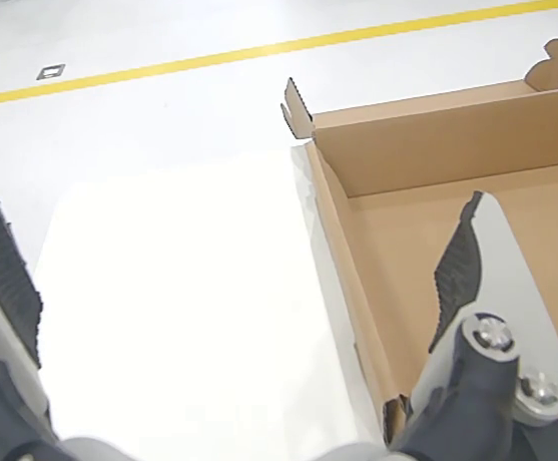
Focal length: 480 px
Between the surface at (476, 272) and the surface at (153, 83), the more distant from the lens is the surface at (153, 83).
The surface at (549, 238) is at a depth of 0.4 m.
In the real scene, the surface at (47, 34) and the surface at (491, 16) are separated by 2.2 m, point to point.
The camera is separated from the surface at (176, 17) by 2.3 m.
